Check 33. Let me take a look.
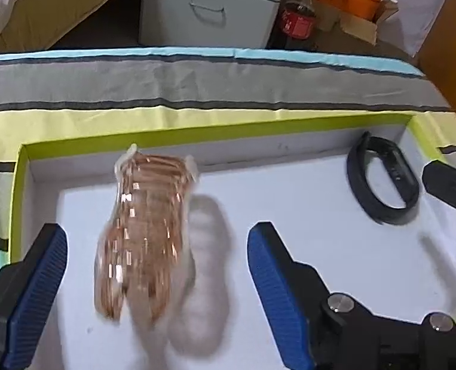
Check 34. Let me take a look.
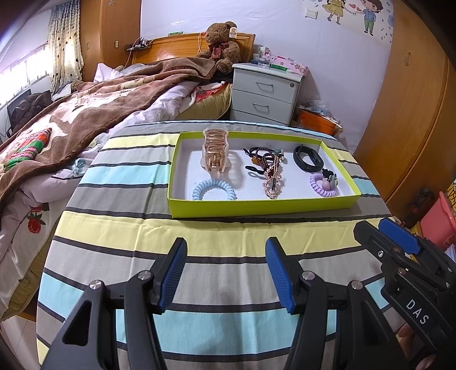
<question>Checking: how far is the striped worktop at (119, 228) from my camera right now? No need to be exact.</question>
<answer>18 cm</answer>
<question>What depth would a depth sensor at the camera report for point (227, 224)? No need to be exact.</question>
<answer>20 cm</answer>
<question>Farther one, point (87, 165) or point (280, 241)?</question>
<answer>point (87, 165)</answer>
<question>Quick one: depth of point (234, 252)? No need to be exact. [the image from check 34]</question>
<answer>18 cm</answer>
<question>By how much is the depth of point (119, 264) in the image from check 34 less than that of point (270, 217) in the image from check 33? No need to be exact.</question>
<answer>6 cm</answer>
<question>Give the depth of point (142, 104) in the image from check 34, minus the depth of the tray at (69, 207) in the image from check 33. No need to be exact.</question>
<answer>42 cm</answer>
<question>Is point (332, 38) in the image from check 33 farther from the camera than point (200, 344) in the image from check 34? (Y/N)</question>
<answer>Y</answer>
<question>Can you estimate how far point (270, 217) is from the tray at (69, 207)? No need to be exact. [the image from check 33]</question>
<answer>11 cm</answer>
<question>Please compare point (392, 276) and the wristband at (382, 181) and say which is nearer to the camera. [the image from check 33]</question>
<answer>point (392, 276)</answer>
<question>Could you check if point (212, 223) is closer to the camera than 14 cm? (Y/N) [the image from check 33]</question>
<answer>N</answer>
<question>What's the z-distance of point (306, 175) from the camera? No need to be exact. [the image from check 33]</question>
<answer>24 cm</answer>
